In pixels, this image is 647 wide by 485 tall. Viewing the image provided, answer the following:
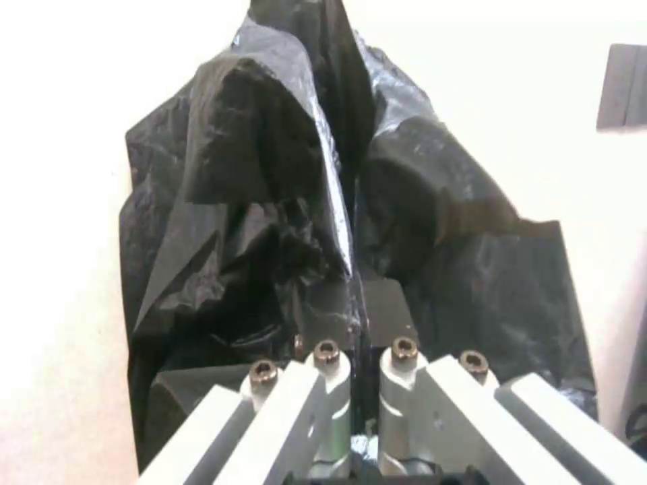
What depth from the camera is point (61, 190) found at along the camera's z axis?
0.788 ft

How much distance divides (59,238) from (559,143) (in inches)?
22.50

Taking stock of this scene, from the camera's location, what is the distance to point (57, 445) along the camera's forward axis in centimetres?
26.5

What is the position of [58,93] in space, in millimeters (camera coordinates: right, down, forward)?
(-188, -82, 230)

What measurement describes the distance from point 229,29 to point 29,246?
0.191 m

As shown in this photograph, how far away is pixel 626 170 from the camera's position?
521mm

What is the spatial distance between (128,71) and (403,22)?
0.252 metres

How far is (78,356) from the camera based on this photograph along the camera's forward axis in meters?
0.262

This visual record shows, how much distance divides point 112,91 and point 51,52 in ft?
0.127

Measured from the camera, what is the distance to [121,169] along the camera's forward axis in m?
0.252

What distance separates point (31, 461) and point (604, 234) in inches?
29.83

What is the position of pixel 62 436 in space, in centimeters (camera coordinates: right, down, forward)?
(-21.2, 11.7, 26.5)

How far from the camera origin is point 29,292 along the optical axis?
0.792ft

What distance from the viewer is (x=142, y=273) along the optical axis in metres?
0.239

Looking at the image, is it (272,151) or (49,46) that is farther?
(49,46)

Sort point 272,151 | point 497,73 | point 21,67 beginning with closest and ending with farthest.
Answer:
point 272,151
point 21,67
point 497,73

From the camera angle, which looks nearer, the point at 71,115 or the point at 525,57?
the point at 71,115

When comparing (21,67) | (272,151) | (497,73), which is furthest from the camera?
(497,73)

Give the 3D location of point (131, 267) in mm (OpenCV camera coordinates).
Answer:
(-141, 12, 240)

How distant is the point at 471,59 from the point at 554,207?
0.227m

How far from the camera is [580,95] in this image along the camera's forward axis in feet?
1.461

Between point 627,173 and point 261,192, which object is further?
point 627,173

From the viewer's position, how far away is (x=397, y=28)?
326mm
